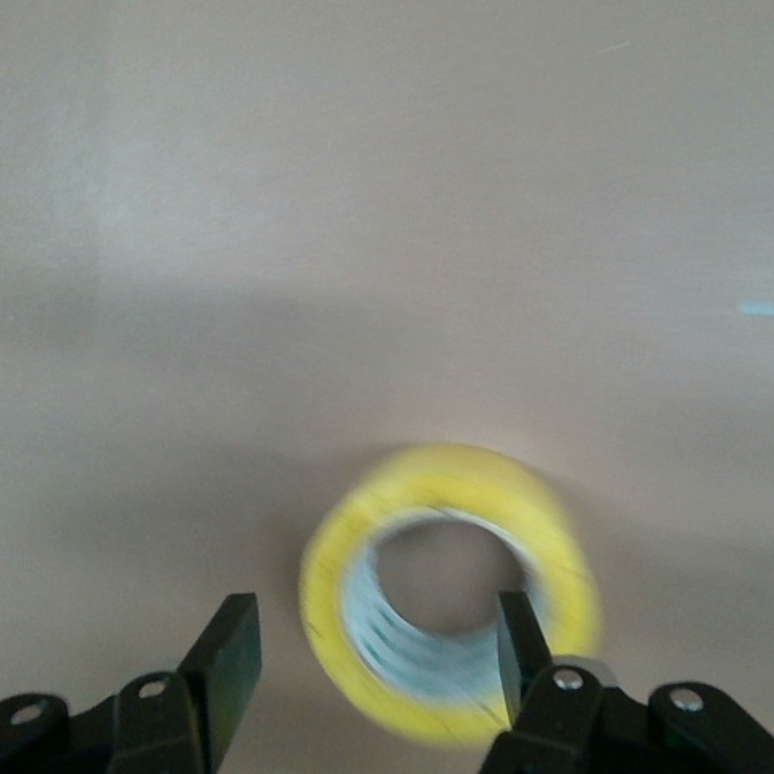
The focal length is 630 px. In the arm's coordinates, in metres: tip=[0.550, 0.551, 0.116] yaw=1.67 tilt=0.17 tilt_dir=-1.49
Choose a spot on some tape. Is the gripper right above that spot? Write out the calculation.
Tape: pixel (428, 686)
Where the gripper would land: (421, 525)
Error right in the picture ≈ 0.000 m
Error up in the picture ≈ -0.071 m
Picture right, in the arm's axes = (cos(yaw), sin(yaw)) = (cos(1.67), sin(1.67)) = (-0.099, 0.995)
Picture up, in the arm's axes = (-sin(yaw), cos(yaw)) = (-0.995, -0.099)
Move = error right × picture right + error up × picture up = 0.000 × (-0.099, 0.995) + (-0.071) × (-0.995, -0.099) = (0.071, 0.007) m
Target = tip + move = (0.550, 0.551) + (0.071, 0.007) = (0.621, 0.558) m
Length of the move = √(0.071² + 0.007²) = 0.071 m
Lined up (within 0.02 m)? 0.071 ≥ 0.02, so no
